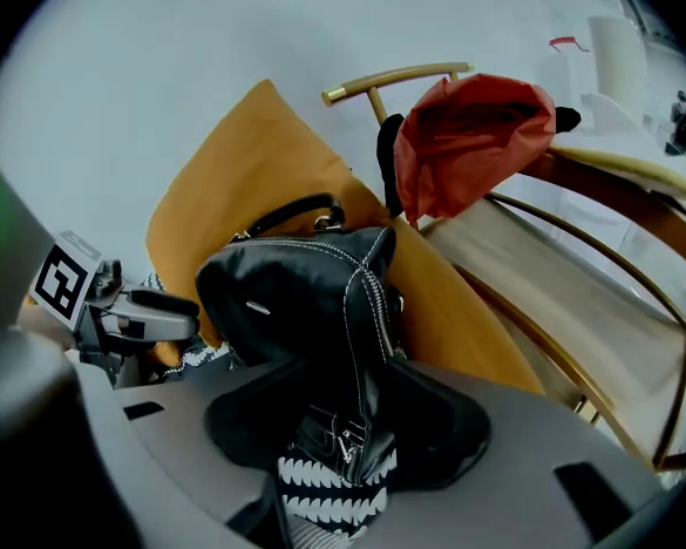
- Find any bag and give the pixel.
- 297,310
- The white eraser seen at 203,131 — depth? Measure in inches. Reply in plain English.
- I can't tell, because I don't see any white eraser.
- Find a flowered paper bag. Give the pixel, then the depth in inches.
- No flowered paper bag in view, so I can't say.
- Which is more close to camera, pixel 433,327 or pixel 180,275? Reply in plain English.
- Out of pixel 433,327 and pixel 180,275, closest to the camera is pixel 433,327.
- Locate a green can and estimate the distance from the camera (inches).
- I'd need a view that shows the green can, and this one doesn't.
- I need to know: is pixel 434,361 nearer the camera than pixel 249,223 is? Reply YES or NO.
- YES
